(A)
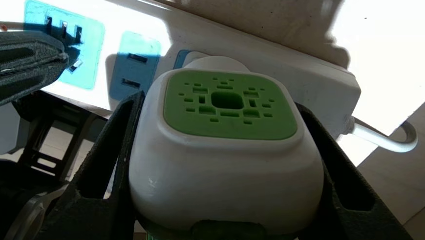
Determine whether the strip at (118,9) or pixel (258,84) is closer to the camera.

pixel (258,84)

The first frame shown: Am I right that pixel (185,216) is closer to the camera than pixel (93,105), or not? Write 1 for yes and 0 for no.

1

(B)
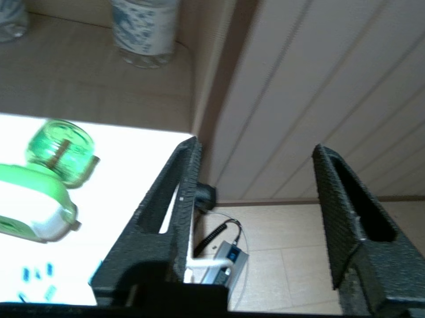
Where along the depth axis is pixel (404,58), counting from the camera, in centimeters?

46.1 cm

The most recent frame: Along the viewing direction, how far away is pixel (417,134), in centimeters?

65.4 cm

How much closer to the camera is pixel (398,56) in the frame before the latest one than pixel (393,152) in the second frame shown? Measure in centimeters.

55.5 cm

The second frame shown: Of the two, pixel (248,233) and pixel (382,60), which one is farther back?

pixel (248,233)

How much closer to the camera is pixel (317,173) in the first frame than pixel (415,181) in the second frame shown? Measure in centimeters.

83.8 cm

